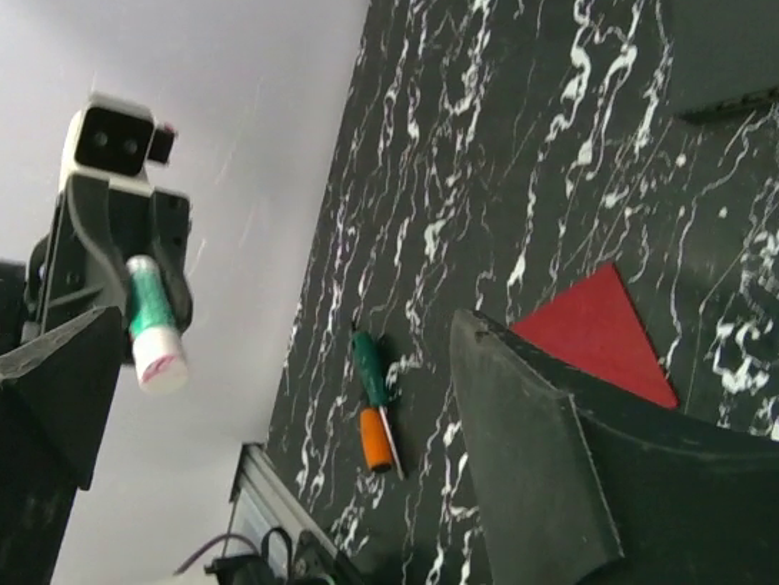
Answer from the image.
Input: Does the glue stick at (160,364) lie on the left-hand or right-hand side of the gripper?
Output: The glue stick at (160,364)? left.
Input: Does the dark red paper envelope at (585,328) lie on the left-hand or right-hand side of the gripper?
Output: The dark red paper envelope at (585,328)? right.
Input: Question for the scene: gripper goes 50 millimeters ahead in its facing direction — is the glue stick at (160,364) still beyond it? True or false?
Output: false
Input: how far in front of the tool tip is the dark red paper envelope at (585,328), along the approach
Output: Something like 6.4 inches.
